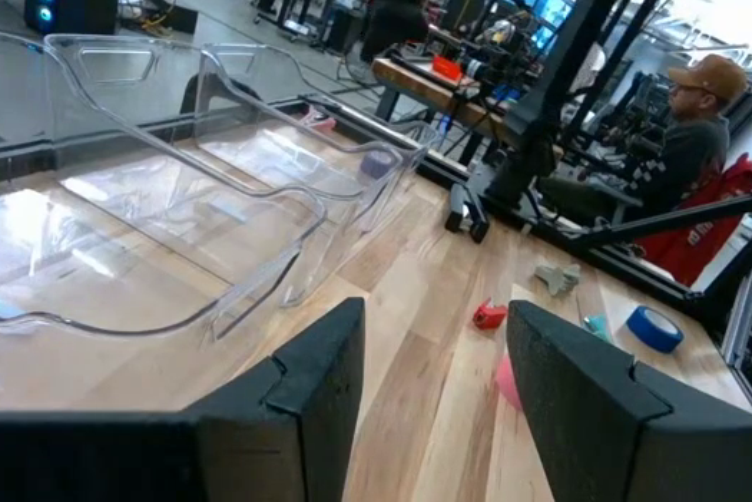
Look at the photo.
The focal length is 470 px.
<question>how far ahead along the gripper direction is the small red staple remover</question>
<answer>About 304 mm.</answer>
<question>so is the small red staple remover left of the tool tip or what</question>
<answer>No.</answer>
